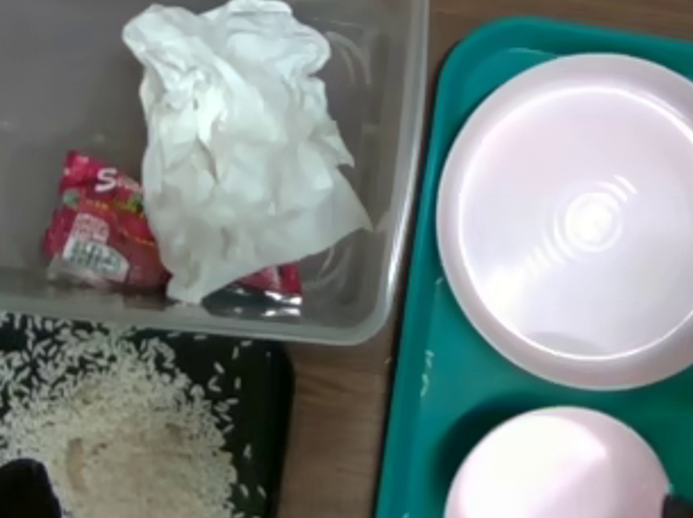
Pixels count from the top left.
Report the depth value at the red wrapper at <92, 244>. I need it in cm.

Looks like 38 centimeters.

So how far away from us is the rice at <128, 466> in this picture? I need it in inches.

Around 16 inches.

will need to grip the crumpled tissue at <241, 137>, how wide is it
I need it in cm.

10 centimeters, roughly.

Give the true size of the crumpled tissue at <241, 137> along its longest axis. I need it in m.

It measures roughly 0.14 meters.

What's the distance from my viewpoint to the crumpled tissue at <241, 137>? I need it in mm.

It's roughly 374 millimeters from the lens.

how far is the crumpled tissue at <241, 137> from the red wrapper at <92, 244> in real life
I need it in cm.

approx 9 centimeters

